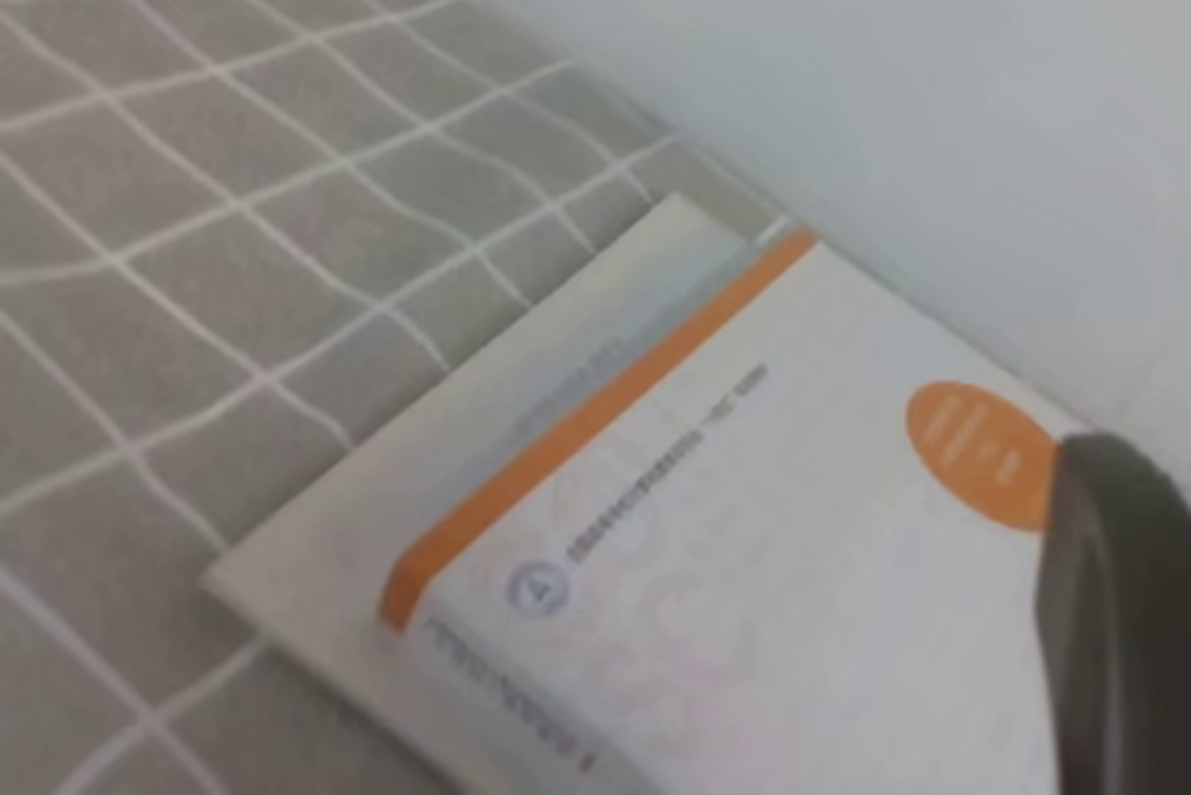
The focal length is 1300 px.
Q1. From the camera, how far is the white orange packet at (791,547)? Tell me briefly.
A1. The white orange packet at (791,547) appears at a camera distance of 28.0 cm.

